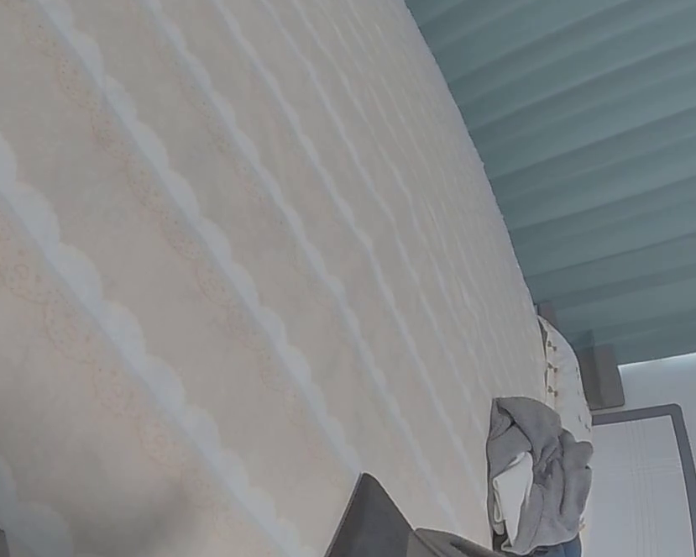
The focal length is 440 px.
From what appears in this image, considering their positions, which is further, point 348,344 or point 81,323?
point 348,344

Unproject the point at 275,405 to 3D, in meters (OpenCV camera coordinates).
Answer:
(-0.037, 0.067, 0.225)

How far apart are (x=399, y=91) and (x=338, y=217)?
1.305 ft

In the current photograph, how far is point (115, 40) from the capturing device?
0.192 metres

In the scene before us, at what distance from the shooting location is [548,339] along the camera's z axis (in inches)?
56.69

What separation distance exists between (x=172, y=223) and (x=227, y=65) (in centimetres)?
14.2

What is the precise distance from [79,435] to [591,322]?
2.051 meters

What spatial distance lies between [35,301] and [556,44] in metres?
1.654

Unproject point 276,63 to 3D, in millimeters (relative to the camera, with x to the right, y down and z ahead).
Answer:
(-49, -174, 336)

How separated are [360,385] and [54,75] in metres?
0.267

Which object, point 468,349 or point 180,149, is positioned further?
point 468,349

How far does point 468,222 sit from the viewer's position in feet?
2.680

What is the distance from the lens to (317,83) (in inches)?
15.45

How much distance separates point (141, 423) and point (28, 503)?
0.180ft

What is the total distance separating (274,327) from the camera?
0.242 meters

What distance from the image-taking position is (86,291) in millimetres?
145

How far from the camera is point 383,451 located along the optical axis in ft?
1.053

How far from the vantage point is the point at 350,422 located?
0.288 meters

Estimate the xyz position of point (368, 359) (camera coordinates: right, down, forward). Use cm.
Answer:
(1.7, 6.0, 33.3)

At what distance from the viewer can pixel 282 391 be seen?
0.766 feet

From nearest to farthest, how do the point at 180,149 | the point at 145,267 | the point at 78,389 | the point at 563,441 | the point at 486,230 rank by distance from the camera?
the point at 78,389, the point at 145,267, the point at 180,149, the point at 563,441, the point at 486,230

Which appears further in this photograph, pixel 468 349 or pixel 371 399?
pixel 468 349

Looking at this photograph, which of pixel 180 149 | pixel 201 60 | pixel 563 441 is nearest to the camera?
pixel 180 149
